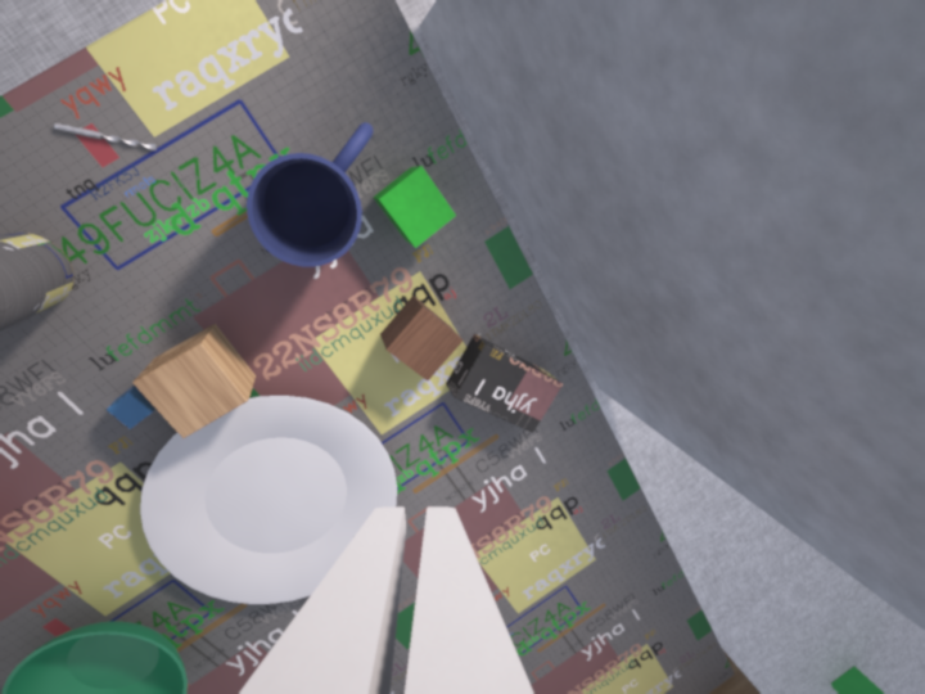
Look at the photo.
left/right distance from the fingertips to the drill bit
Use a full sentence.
The horizontal offset in the image from the tool tip to the drill bit is 23.5 cm to the left.
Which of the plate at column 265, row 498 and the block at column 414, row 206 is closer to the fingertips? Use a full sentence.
Between the plate at column 265, row 498 and the block at column 414, row 206, the end-of-arm tool is nearest to the block.
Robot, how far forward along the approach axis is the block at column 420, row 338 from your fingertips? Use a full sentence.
For the fingertips to be even with the block at column 420, row 338, the arm must advance 28.0 cm.
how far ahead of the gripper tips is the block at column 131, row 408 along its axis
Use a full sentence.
The block at column 131, row 408 lies ahead of the gripper tips, along the gripper axis, by 23.4 cm.
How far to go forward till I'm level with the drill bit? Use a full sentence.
Along the gripper's pointing direction, the drill bit lies ahead of the fingertips by 29.5 cm.
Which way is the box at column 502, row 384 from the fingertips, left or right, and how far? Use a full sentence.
To line the gripper up with the box at column 502, row 384, it needs to move 4.1 cm to the right.
